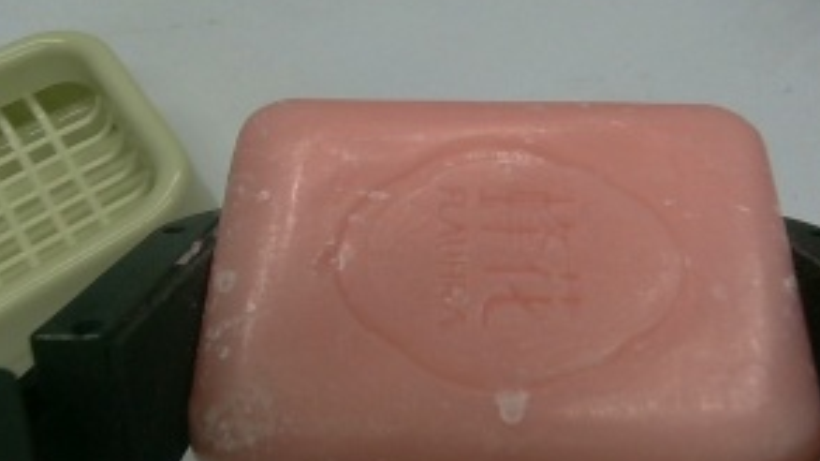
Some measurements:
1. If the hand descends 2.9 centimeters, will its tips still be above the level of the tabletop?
yes
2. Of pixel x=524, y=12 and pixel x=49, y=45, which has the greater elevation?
pixel x=49, y=45
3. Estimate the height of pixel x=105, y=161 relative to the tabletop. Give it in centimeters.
1.5 centimeters
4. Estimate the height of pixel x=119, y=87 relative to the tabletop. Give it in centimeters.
3.1 centimeters
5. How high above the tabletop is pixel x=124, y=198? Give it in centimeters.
1.6 centimeters
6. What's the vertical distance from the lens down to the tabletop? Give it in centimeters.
15.8 centimeters
